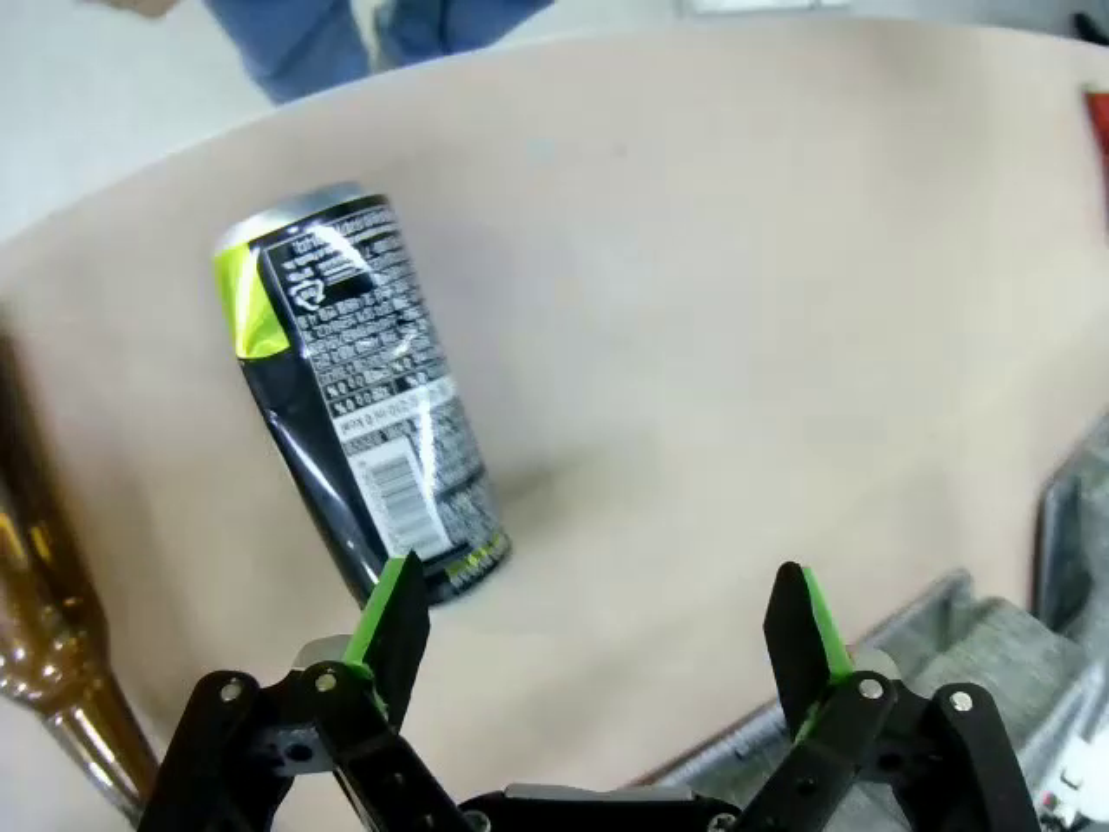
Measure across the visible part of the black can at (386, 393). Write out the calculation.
Real span ≈ 5.0 cm
Edges: (271, 435), (449, 371)
Span in pixels = sqrt((449 - 271)^2 + (435 - 371)^2) = 189 px
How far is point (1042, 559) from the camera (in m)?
0.34
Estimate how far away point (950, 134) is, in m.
0.25
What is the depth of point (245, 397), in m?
0.18
